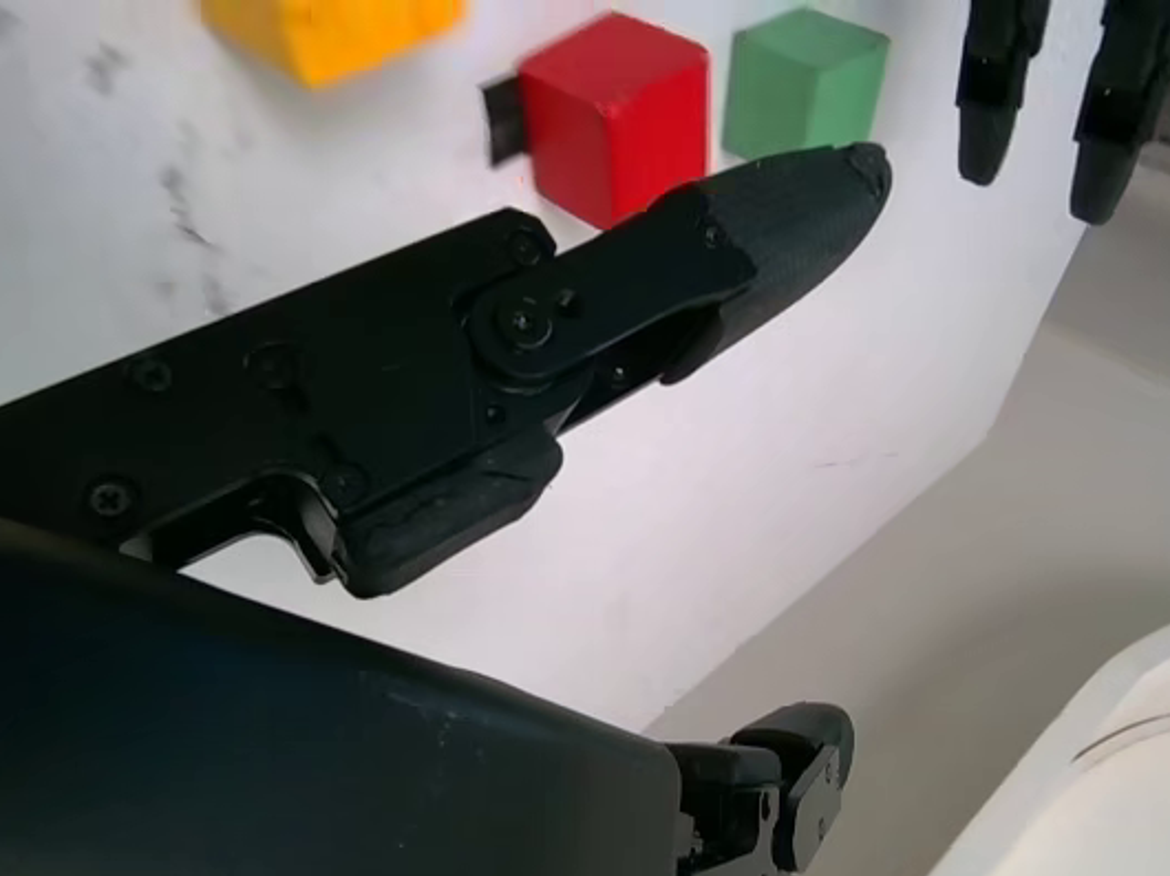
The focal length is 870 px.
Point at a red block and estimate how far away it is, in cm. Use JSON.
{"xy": [617, 93], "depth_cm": 26.5}
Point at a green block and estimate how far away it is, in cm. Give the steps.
Pixel: (806, 67)
Opposite edges: (732, 78), (876, 94)
Apparent size = sqrt((876 - 732)^2 + (94 - 78)^2) = 145 px
Actual size ≈ 6.0 cm
Depth = focal length * actual size / apparent size = 870 * 6.0 / 145 = 36.0 cm
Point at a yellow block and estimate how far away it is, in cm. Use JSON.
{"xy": [321, 43], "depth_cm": 19.1}
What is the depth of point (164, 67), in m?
0.218
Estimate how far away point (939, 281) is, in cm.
63.3
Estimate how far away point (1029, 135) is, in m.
0.591
